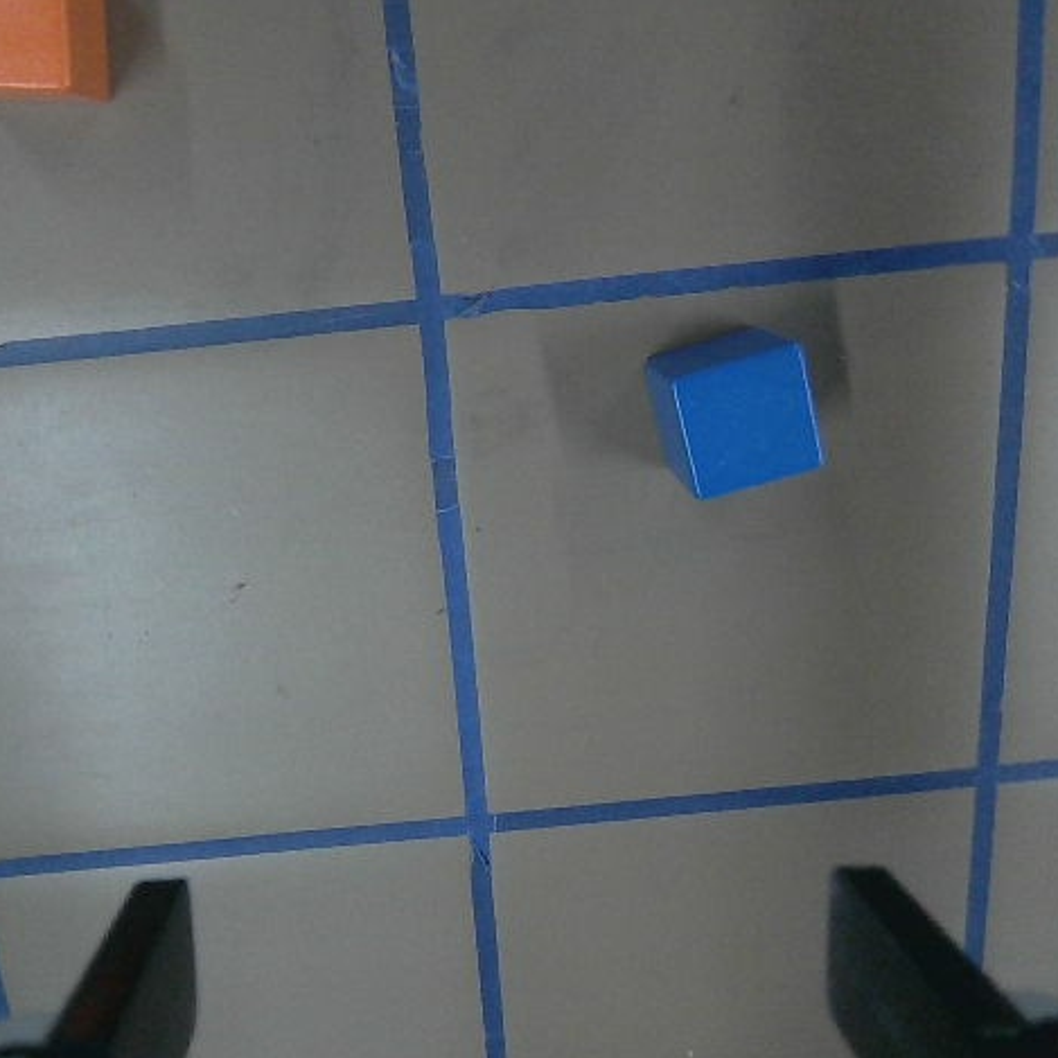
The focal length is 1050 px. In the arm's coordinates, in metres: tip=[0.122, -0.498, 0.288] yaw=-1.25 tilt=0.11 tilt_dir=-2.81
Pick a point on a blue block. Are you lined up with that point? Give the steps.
Blue block: pixel (734, 411)
Going straight down, the gripper lands at: (453, 501)
Offset right in the image ≈ 0.102 m
Offset up in the image ≈ 0.042 m
Image right, in the arm's axes = (cos(yaw), sin(yaw)) = (cos(-1.25), sin(-1.25)) = (0.315, -0.949)
Image up, in the arm's axes = (-sin(yaw), cos(yaw)) = (0.949, 0.315)
Move = offset right × image right + offset up × image up = 0.102 × (0.315, -0.949) + 0.042 × (0.949, 0.315) = (0.072, -0.084) m
Target = tip + move = (0.122, -0.498) + (0.072, -0.084) = (0.194, -0.582) m
Length of the move = √(0.072² + (-0.084)²) = 0.111 m
Lined up (within 0.02 m)? 0.111 ≥ 0.02, so no
